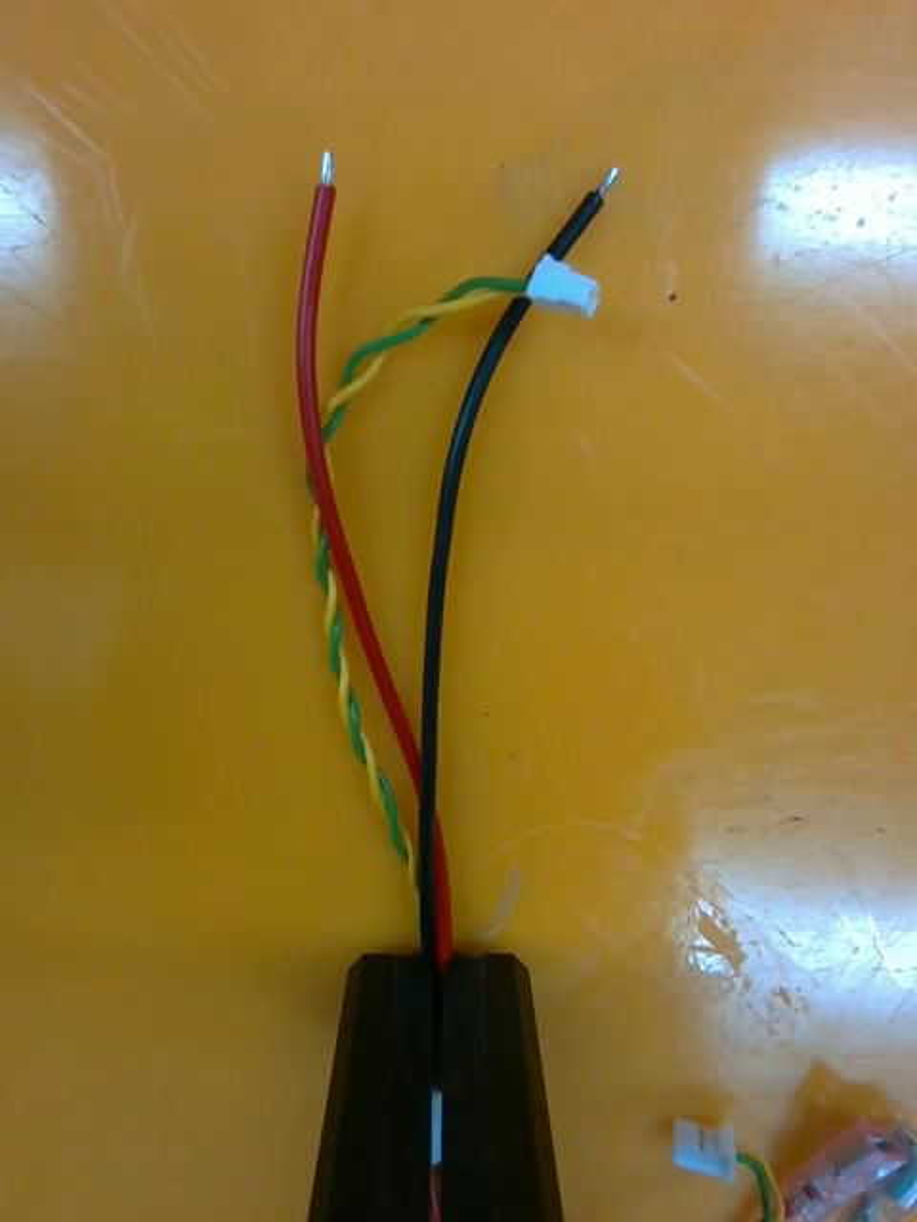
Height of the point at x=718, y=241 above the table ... 0.0 inches
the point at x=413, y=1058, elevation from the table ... 0.7 inches
